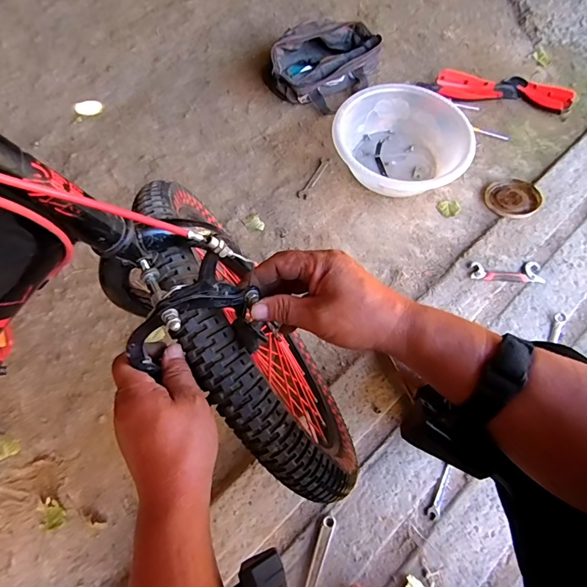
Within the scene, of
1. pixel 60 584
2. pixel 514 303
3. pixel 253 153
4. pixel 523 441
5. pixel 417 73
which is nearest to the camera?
pixel 523 441

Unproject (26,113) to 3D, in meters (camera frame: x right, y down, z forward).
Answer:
(-0.705, -0.476, 1.047)

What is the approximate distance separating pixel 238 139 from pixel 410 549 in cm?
101.4

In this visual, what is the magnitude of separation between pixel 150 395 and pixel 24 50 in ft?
4.335

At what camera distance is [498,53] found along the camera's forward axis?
125.4cm

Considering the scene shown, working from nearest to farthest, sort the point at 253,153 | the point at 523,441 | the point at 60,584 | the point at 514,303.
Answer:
the point at 523,441
the point at 60,584
the point at 514,303
the point at 253,153

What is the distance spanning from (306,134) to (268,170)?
167 mm

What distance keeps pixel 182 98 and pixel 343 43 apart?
19.83 inches

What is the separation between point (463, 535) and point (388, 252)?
58.7 centimetres

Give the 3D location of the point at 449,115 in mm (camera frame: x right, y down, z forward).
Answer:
(404, -460, 1024)

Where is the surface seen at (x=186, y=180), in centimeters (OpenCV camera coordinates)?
(-27.2, -28.8, 101.0)

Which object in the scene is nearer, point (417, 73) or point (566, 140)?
point (566, 140)

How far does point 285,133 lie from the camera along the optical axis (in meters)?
1.099

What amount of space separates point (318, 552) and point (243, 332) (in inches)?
20.72

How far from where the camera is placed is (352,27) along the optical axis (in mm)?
1162

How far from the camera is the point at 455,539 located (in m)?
0.696

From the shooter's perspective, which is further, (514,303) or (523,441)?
(514,303)

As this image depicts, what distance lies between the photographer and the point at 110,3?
1234mm

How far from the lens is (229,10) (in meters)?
1.268

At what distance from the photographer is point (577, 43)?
4.200 feet

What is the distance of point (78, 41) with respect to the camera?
3.823 ft

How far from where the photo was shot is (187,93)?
112.3 cm

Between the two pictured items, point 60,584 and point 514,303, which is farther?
point 514,303
